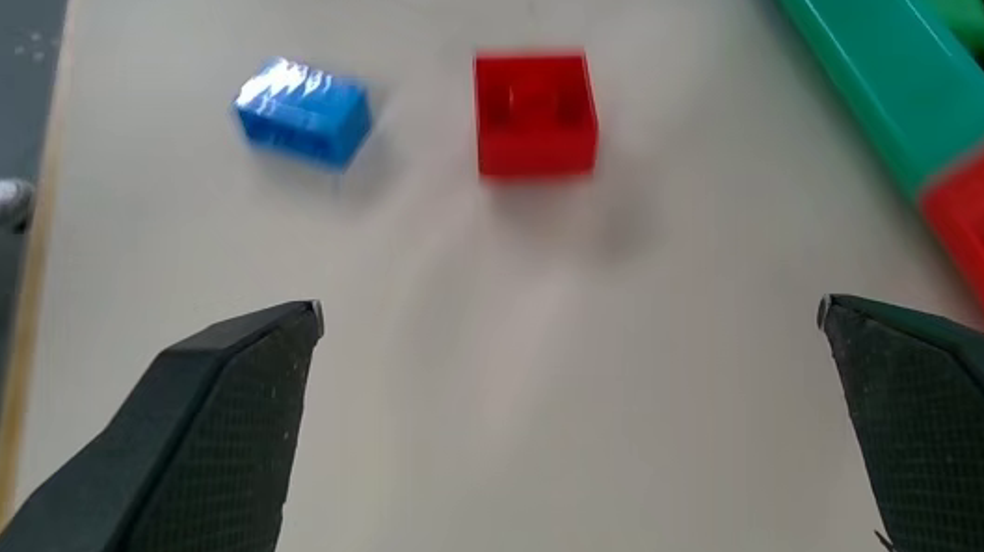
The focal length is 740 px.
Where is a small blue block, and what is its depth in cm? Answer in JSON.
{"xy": [300, 110], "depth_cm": 19.8}
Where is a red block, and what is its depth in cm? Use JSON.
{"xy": [536, 110], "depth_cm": 19.7}
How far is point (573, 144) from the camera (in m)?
0.195
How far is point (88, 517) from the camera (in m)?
0.056
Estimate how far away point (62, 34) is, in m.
0.235
